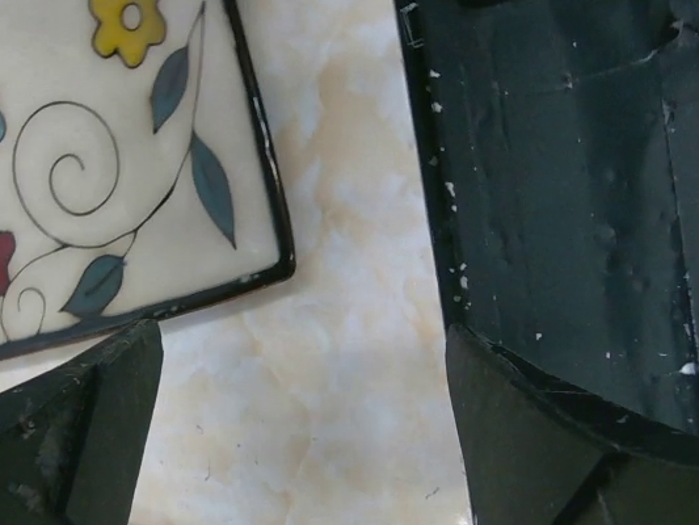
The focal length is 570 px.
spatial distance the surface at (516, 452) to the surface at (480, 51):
122 mm
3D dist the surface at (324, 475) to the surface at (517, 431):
113 mm
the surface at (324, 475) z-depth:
197 mm
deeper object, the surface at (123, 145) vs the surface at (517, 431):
The surface at (123, 145)
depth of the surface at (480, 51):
175 mm
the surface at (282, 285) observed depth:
195 mm
